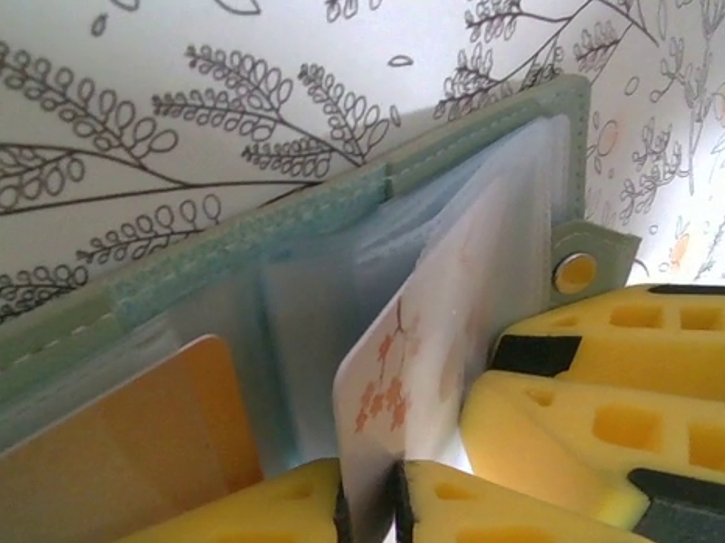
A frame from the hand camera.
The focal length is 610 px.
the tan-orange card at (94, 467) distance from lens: 7 centimetres
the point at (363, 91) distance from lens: 9 centimetres
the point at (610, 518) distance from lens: 8 centimetres
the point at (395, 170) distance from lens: 9 centimetres
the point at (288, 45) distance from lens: 7 centimetres
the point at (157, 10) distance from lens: 6 centimetres
